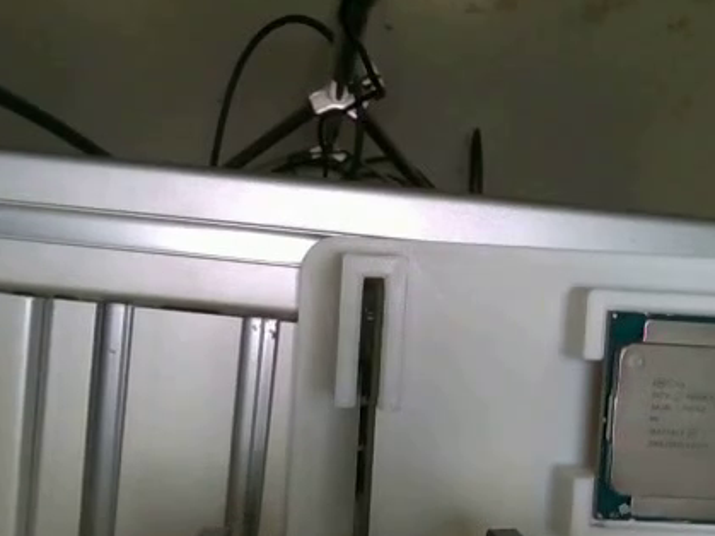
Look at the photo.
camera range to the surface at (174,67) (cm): 100.7
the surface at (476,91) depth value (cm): 103.9
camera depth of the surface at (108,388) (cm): 17.7
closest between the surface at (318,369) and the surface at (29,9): surface at (318,369)
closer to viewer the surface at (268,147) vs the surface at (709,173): surface at (268,147)
